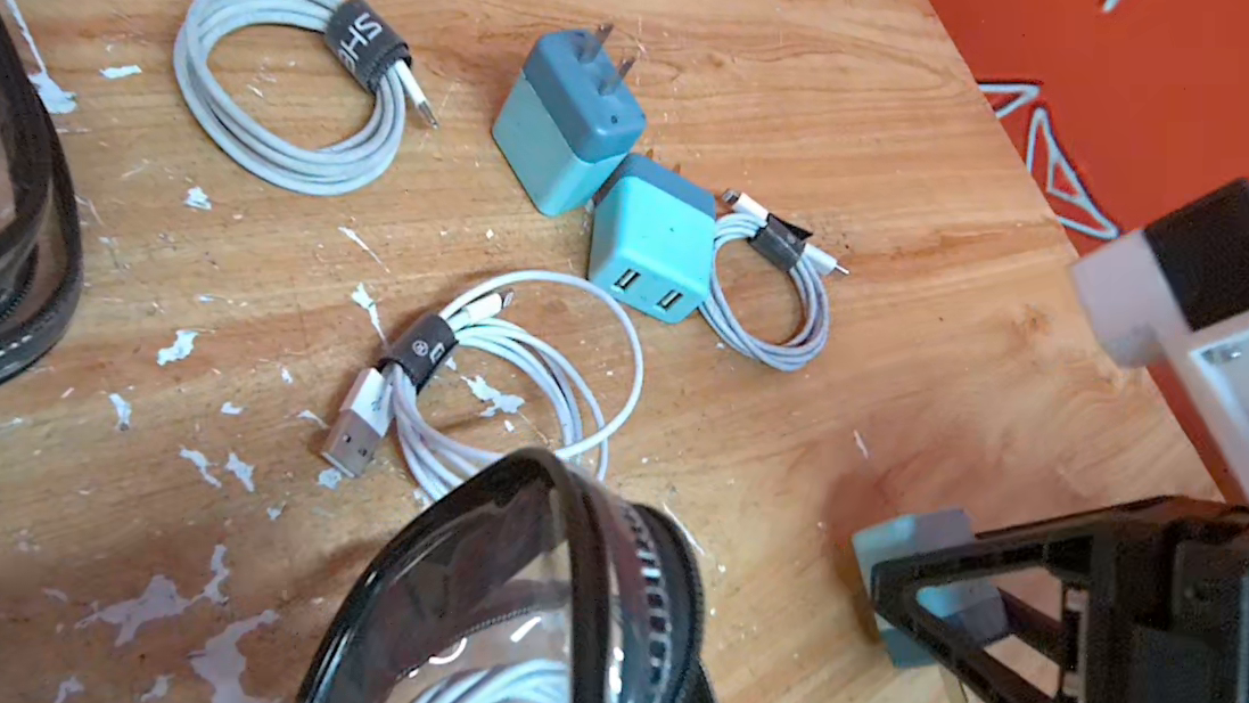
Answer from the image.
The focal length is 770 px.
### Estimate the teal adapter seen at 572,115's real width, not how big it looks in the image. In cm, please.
5.0 cm

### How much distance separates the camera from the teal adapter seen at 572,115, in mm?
251 mm

